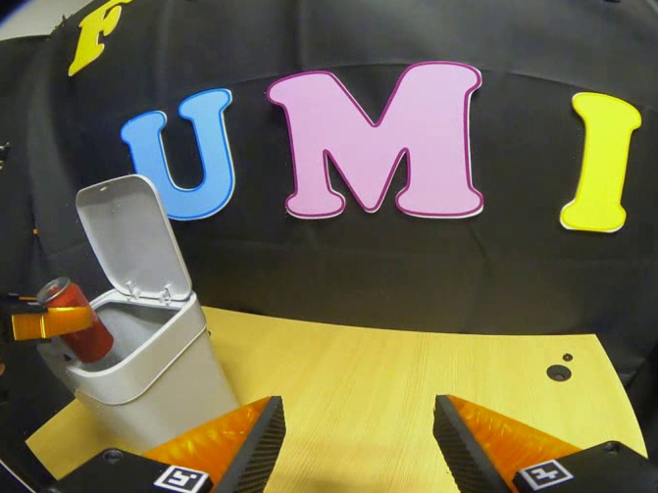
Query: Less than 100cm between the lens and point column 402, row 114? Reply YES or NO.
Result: YES.
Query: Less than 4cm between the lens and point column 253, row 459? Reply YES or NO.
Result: NO.
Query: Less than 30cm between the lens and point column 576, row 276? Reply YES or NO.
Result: NO.
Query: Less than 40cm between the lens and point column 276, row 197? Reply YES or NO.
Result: NO.
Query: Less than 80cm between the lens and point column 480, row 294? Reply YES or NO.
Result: YES.
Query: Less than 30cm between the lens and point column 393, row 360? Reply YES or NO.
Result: NO.
